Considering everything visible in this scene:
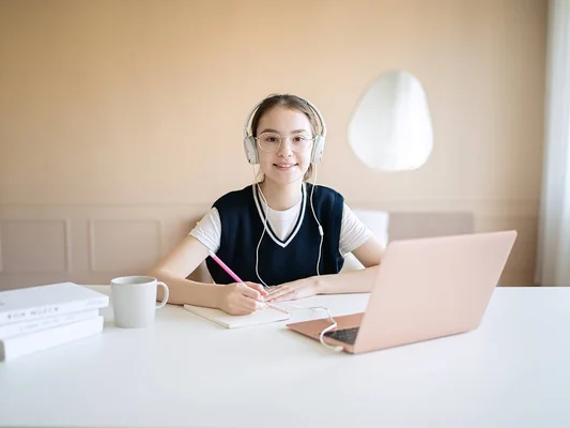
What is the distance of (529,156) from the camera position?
3858 millimetres

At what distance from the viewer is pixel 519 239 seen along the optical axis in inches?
154

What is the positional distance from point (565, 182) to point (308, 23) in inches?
74.0

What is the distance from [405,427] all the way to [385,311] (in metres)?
0.26

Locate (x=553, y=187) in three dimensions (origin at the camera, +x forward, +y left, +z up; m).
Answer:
(3.61, -1.66, 0.16)

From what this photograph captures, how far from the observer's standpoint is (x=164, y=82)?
388 cm

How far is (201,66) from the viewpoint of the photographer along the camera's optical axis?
386cm

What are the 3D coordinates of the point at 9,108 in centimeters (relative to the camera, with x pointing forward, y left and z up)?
(390, 186, 71)

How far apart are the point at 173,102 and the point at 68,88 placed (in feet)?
2.32

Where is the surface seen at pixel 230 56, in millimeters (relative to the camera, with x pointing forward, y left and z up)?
(3852, 361, 1043)

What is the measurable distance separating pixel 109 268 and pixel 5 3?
188cm

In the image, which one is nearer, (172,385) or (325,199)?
(172,385)

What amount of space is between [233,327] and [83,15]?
3.35 m

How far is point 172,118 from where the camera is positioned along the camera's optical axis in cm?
390

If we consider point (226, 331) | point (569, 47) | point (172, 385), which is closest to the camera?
point (172, 385)

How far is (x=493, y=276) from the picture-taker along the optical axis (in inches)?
43.9

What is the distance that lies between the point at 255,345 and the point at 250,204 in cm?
74

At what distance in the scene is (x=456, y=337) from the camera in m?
1.09

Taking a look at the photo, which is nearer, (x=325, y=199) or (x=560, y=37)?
(x=325, y=199)

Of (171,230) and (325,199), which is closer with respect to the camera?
(325,199)

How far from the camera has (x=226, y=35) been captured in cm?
384

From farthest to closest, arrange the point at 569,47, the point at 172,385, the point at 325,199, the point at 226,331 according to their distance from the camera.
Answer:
the point at 569,47
the point at 325,199
the point at 226,331
the point at 172,385

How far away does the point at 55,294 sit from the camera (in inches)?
42.2
